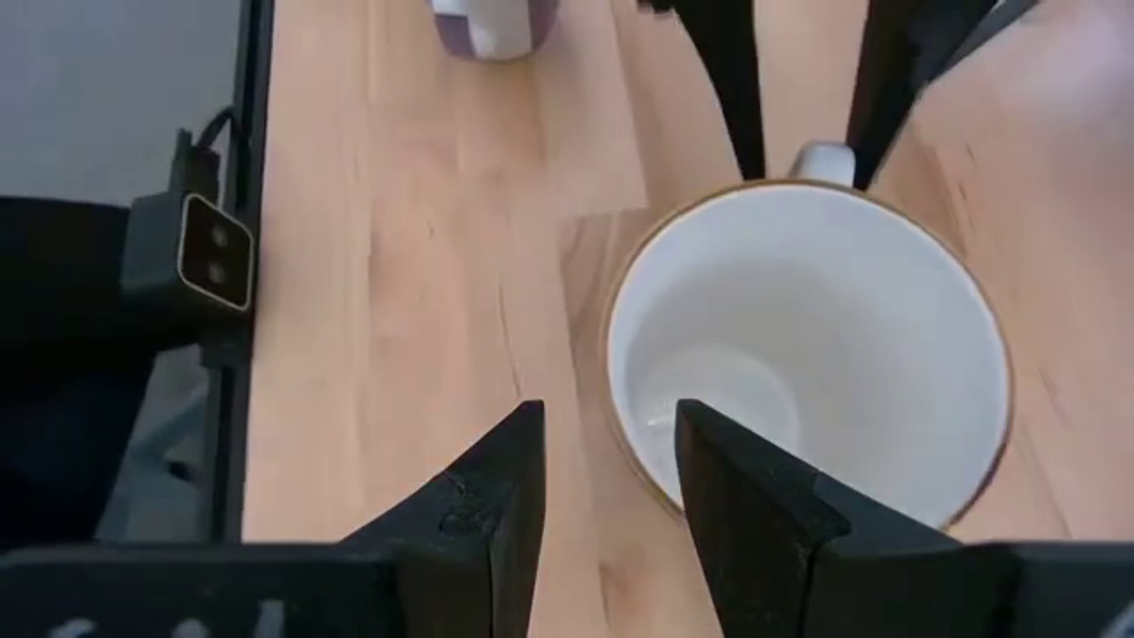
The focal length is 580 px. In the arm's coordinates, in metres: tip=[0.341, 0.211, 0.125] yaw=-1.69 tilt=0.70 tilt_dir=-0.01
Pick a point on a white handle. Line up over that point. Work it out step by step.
White handle: at (824, 160)
Where the gripper would land: (618, 478)
Gap right in the picture ≈ 0.065 m
Gap up in the picture ≈ 0.085 m
Picture right, in the arm's axes = (cos(yaw), sin(yaw)) = (cos(-1.69), sin(-1.69)) = (-0.119, -0.993)
Picture up, in the arm's axes = (-sin(yaw), cos(yaw)) = (0.993, -0.119)
Move = gap right · picture right + gap up · picture up = 0.065 · (-0.119, -0.993) + 0.085 · (0.993, -0.119) = (0.077, -0.075) m
New position = tip + move = (0.341, 0.211) + (0.077, -0.075) = (0.418, 0.136) m
Distance to move = √(0.077² + (-0.075)²) = 0.107 m
Lined up before moving (within 0.02 m)? 0.107 ≥ 0.02, so no
